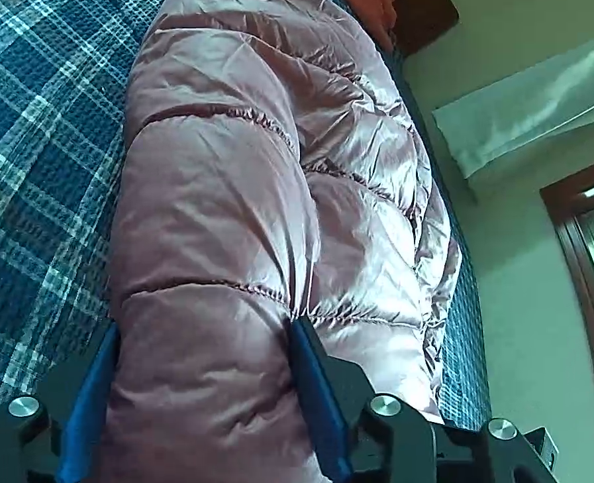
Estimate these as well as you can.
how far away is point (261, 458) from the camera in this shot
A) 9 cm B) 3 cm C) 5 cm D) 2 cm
A) 9 cm
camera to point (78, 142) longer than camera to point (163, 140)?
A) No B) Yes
B) Yes
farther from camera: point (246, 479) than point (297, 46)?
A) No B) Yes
A) No
